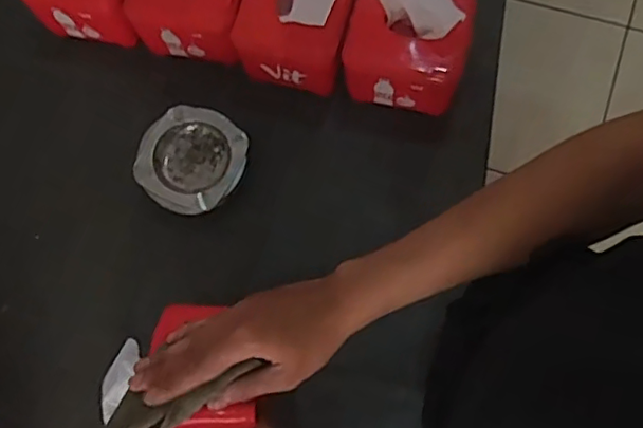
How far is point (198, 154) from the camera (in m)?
0.695
